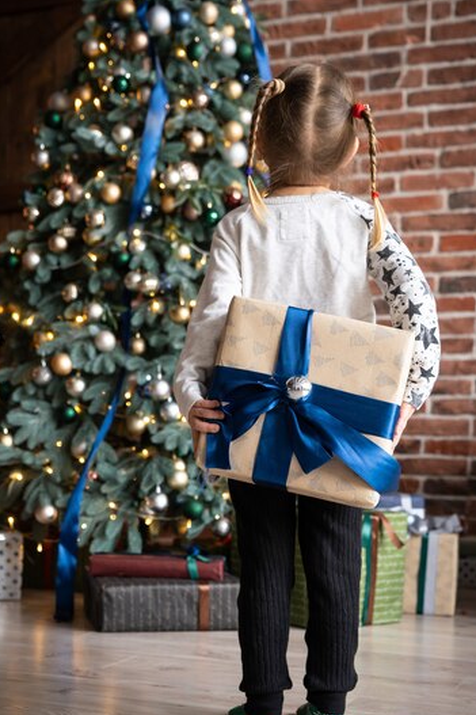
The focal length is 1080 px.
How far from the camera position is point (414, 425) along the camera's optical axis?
4086 millimetres

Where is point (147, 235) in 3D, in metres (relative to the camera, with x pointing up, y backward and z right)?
(0.37, -3.30, -0.28)

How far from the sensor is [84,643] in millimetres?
2701

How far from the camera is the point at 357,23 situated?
4227 mm

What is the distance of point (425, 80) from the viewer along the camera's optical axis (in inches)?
162

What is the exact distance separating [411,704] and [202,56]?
2.06 m

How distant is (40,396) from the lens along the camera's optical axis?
10.8ft

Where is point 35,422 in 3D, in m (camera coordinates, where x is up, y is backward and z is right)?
(-0.20, -3.26, -0.61)

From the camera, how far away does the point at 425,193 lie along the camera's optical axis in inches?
161

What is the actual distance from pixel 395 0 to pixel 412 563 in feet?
7.13

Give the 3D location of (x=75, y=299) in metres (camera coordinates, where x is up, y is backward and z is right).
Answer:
(0.18, -3.32, -0.50)

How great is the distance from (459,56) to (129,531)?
7.15ft

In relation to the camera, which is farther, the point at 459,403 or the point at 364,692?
the point at 459,403

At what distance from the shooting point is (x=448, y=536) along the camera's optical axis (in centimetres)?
329

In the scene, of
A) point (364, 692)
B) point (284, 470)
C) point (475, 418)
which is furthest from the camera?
point (475, 418)

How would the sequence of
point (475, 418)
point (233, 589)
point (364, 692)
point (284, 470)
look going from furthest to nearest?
point (475, 418), point (233, 589), point (364, 692), point (284, 470)

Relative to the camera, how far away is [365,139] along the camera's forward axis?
4214 mm

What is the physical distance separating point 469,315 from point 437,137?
0.69 metres

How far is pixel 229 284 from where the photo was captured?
1.90m

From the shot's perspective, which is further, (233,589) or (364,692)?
(233,589)

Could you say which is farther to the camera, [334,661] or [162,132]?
[162,132]

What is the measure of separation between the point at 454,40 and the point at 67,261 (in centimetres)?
176

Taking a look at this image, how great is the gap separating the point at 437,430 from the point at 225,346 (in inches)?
93.9
